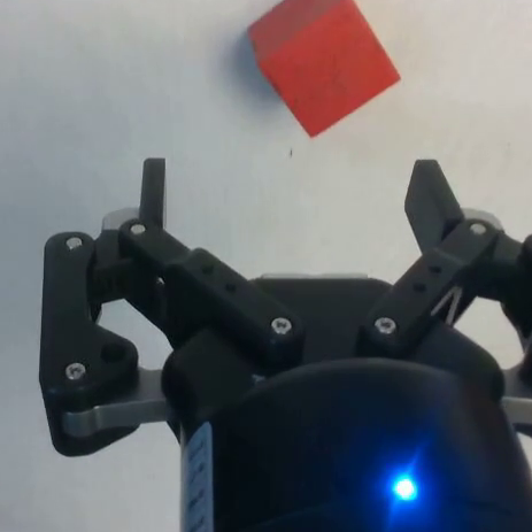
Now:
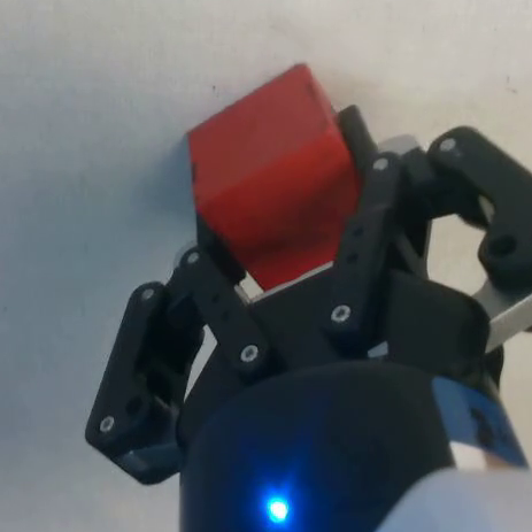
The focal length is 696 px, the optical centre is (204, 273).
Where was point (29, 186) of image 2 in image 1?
[147, 48]
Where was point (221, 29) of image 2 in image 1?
out of view
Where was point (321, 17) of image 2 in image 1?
out of view
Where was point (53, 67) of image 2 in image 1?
out of view
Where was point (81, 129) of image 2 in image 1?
[191, 3]
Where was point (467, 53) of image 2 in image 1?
out of view
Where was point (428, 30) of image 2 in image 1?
out of view
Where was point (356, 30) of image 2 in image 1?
out of view
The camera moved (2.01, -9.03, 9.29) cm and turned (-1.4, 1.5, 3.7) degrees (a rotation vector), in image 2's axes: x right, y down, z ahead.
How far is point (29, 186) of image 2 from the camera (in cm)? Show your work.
Match in image 1: (147, 48)
Lens distortion: small
Without the rotation = (147, 48) rotated by (1.4, -1.5, -3.7) degrees = (113, 33)
Parallax in y = 33 - 186 = -153 px
Pixels from centre = 33 - 273 = -240 px
Depth = (focal length · move down - pixels from centre · move ahead) / parallax = (696 · (-9.03) - (-240) · 9.29) / (-153) = (-6284.88 - (-2229.6)) / (-153) = -4055.28 / (-153) = 26.5 cm
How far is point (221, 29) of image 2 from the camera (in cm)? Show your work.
Match in image 1: out of view, so can't triangulate
Estimated depth ≈ 23.7 cm
